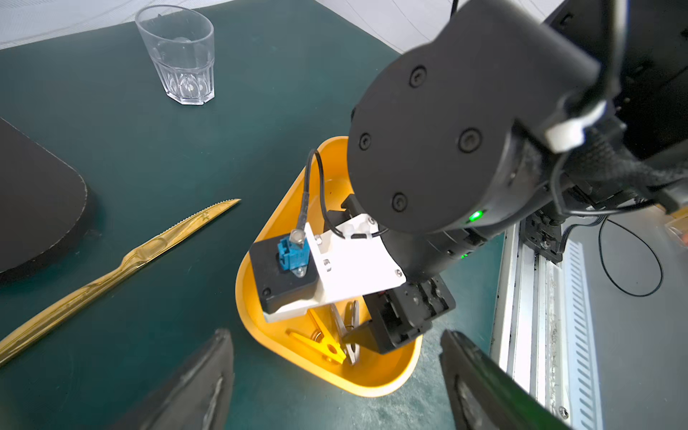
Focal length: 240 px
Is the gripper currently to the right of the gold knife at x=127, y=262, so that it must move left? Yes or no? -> Yes.
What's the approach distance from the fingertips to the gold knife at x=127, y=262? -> 4.6 in.
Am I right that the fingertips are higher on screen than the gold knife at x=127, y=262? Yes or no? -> No.
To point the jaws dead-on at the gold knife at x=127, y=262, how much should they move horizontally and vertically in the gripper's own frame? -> 7.8 in left, then 2.2 in down.
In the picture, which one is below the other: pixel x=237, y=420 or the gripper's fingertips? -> Pixel x=237, y=420.
